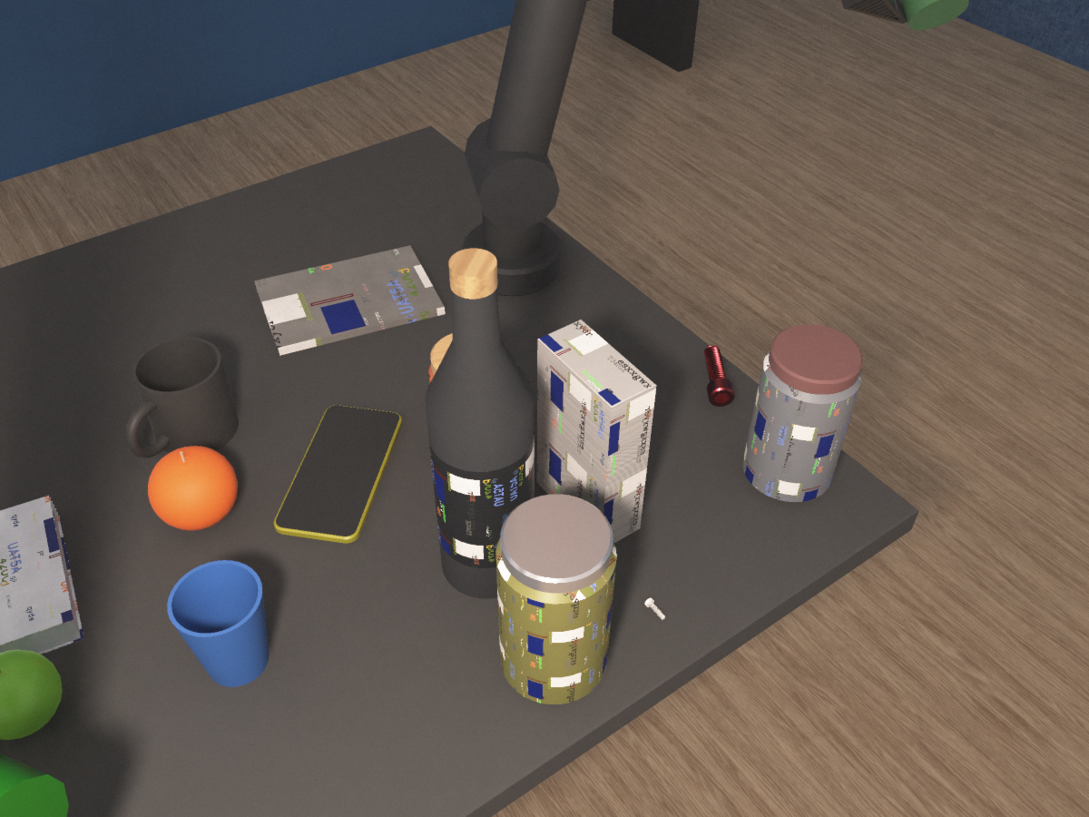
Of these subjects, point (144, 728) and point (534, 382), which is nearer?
point (144, 728)

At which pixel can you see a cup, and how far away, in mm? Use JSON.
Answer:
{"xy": [219, 609], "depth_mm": 763}

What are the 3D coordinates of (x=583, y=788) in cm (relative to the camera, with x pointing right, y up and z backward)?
(6.2, -61.1, -164.3)

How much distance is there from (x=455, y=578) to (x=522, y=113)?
0.45 meters

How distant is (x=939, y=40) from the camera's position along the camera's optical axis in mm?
3643

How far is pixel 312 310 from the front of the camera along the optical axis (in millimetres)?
1062

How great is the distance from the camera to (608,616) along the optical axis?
27.78 inches

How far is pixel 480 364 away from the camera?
2.192 ft

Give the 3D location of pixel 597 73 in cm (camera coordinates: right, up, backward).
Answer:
(17.9, 113.0, -344.0)

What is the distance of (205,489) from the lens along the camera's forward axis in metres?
0.82

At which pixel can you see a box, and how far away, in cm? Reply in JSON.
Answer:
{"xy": [593, 424], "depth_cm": 76.7}

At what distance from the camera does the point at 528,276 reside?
107.7 centimetres

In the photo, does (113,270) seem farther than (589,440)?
Yes

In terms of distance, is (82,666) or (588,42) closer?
(82,666)

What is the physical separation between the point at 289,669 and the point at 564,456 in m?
0.27

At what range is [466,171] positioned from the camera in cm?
127.8

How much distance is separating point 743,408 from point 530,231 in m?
0.29

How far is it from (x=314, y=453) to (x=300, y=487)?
0.133 ft

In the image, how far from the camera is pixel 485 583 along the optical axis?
0.80m
